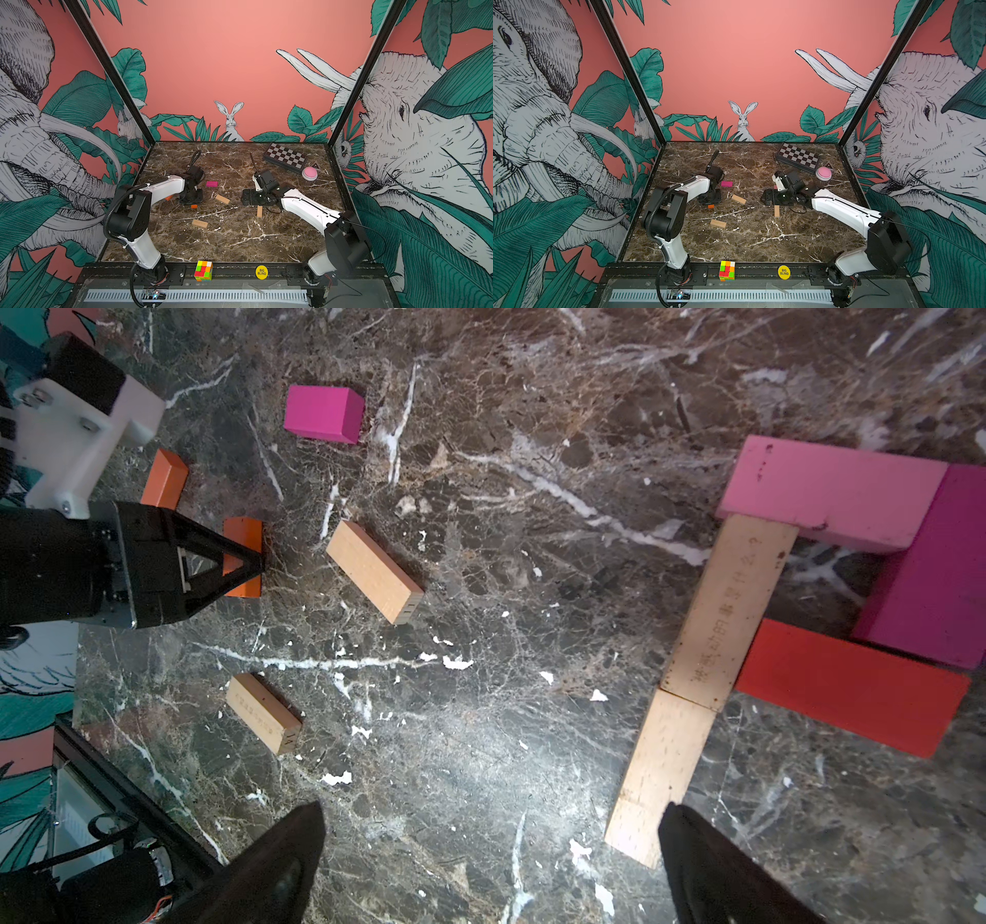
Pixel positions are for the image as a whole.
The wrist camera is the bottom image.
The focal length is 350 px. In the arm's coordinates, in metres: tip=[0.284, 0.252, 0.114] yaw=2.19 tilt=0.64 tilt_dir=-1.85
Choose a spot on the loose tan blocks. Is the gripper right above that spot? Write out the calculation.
Loose tan blocks: pixel (373, 569)
Where the gripper would land: (569, 729)
Gap right in the image ~ -0.121 m
Gap up in the image ~ 0.086 m
Image right, in the arm's axes = (cos(yaw), sin(yaw)) = (cos(2.19), sin(2.19)) = (-0.580, 0.814)
Image up, in the arm's axes = (-sin(yaw), cos(yaw)) = (-0.814, -0.580)
Move = gap right * image right + gap up * image up = -0.121 * (-0.580, 0.814) + 0.086 * (-0.814, -0.580) = (0.000, -0.148) m
Goal = tip + move = (0.284, 0.252) + (0.000, -0.148) = (0.284, 0.104) m
Distance to move = sqrt(0.000**2 + (-0.148)**2) = 0.148 m
Lined up (within 0.02 m)? 0.148 >= 0.02, so no
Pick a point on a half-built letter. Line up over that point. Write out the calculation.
Half-built letter: pixel (731, 611)
Where the gripper would land: (569, 729)
Gap right in the image ~ 0.071 m
Gap up in the image ~ 0.058 m
Image right, in the arm's axes = (cos(yaw), sin(yaw)) = (cos(2.19), sin(2.19)) = (-0.580, 0.814)
Image up, in the arm's axes = (-sin(yaw), cos(yaw)) = (-0.814, -0.580)
Move = gap right * image right + gap up * image up = 0.071 * (-0.580, 0.814) + 0.058 * (-0.814, -0.580) = (-0.088, 0.024) m
Goal = tip + move = (0.284, 0.252) + (-0.088, 0.024) = (0.196, 0.276) m
Distance to move = sqrt((-0.088)**2 + 0.024**2) = 0.091 m
Lined up to begin with (within 0.02 m)? 0.091 >= 0.02, so no
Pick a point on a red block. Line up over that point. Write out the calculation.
Red block: pixel (854, 687)
Where the gripper would land: (569, 729)
Gap right in the image ~ 0.108 m
Gap up in the image ~ 0.031 m
Image right, in the arm's axes = (cos(yaw), sin(yaw)) = (cos(2.19), sin(2.19)) = (-0.580, 0.814)
Image up, in the arm's axes = (-sin(yaw), cos(yaw)) = (-0.814, -0.580)
Move = gap right * image right + gap up * image up = 0.108 * (-0.580, 0.814) + 0.031 * (-0.814, -0.580) = (-0.088, 0.070) m
Goal = tip + move = (0.284, 0.252) + (-0.088, 0.070) = (0.196, 0.322) m
Distance to move = sqrt((-0.088)**2 + 0.070**2) = 0.112 m
Lined up to begin with (within 0.02 m)? 0.112 >= 0.02, so no
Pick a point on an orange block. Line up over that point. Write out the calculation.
Orange block: pixel (243, 530)
Where the gripper would land: (569, 729)
Gap right in the image ~ -0.256 m
Gap up in the image ~ 0.125 m
Image right, in the arm's axes = (cos(yaw), sin(yaw)) = (cos(2.19), sin(2.19)) = (-0.580, 0.814)
Image up, in the arm's axes = (-sin(yaw), cos(yaw)) = (-0.814, -0.580)
Move = gap right * image right + gap up * image up = -0.256 * (-0.580, 0.814) + 0.125 * (-0.814, -0.580) = (0.047, -0.281) m
Goal = tip + move = (0.284, 0.252) + (0.047, -0.281) = (0.331, -0.029) m
Distance to move = sqrt(0.047**2 + (-0.281)**2) = 0.285 m
Lined up to begin with (within 0.02 m)? 0.285 >= 0.02, so no
